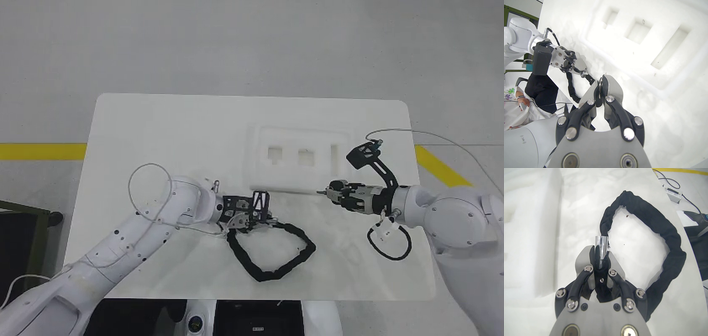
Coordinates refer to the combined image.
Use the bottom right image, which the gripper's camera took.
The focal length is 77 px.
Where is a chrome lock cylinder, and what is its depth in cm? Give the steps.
Location: (601, 244)
Edges: (600, 268), (601, 236)
Size in pixels = sqrt((601 - 600)^2 + (268 - 236)^2) = 32 px
Actual size: about 4.9 cm
Distance = focal length * actual size / size in pixels = 77 * 4.9 / 32 = 11.8 cm
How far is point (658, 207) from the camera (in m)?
0.174
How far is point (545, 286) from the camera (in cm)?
11.7
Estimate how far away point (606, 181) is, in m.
0.198
